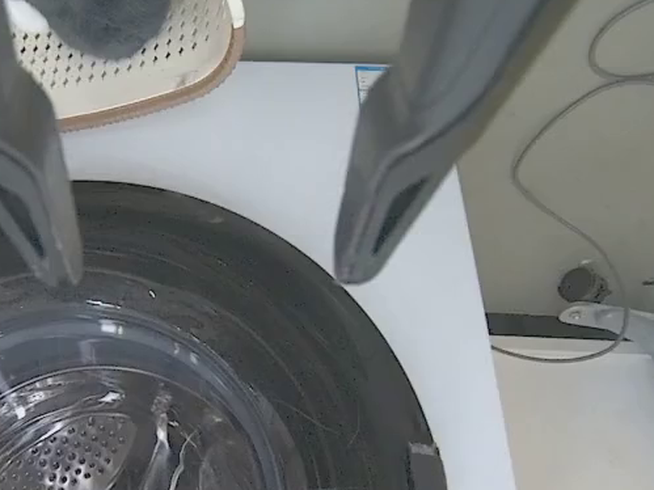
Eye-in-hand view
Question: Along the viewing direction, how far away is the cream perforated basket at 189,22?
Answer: I'd say 22.8 inches.

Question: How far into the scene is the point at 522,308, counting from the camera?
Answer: Roughly 46.7 inches.

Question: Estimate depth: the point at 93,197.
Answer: 19.4 inches, roughly.

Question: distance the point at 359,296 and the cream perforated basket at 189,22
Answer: approx 11.3 inches

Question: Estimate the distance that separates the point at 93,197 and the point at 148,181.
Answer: It's about 2.7 inches.

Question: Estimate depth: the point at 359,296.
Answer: Depth: 20.2 inches.

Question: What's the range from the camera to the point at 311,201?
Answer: 22.3 inches.

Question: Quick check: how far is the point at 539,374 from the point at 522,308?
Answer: About 4.6 inches, straight-line.

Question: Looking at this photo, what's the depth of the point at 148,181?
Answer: That's 21.7 inches.

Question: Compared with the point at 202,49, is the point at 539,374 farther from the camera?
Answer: Yep

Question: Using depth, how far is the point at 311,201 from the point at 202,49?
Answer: Around 6.2 inches.

